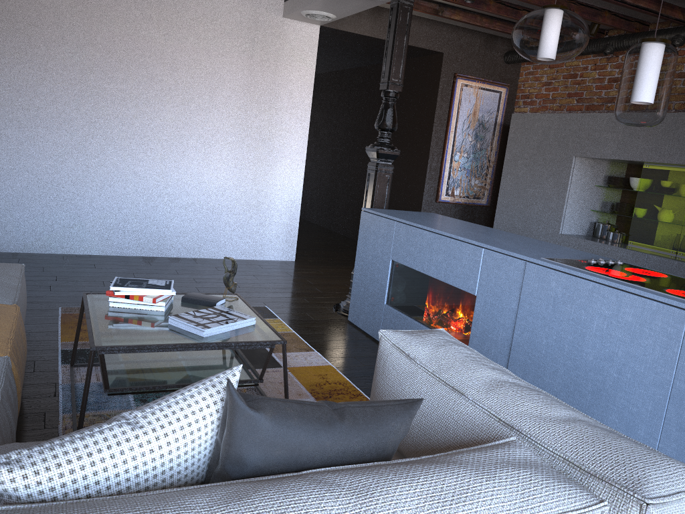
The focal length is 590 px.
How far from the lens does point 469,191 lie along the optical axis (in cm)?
709

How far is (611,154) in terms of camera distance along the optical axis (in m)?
5.06

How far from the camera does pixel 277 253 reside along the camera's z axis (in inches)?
247

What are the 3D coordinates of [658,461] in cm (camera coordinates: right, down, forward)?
(65, 41, 122)

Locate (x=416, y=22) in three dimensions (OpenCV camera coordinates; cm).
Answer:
(80, -256, 638)

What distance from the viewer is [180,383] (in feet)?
7.82

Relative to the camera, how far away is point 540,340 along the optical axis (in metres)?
2.62

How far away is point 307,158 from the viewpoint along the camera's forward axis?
1011 cm

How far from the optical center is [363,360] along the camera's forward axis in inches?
140

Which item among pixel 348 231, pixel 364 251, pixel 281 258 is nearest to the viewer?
pixel 364 251

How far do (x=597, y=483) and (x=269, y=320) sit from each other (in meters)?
3.10

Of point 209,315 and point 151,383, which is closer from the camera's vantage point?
point 151,383

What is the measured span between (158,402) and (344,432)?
356 millimetres

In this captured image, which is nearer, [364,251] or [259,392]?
[259,392]

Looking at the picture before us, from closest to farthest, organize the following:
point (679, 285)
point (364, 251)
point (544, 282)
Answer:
1. point (679, 285)
2. point (544, 282)
3. point (364, 251)

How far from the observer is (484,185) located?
7.16m

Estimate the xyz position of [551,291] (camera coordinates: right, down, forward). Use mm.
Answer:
(906, 133, 2572)

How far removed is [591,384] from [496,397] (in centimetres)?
106

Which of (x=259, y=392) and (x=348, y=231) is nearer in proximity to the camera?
(x=259, y=392)

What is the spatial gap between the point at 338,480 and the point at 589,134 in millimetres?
5007

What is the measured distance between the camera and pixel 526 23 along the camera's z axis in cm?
279

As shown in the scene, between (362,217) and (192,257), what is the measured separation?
2.39 m

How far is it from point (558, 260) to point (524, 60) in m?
4.70
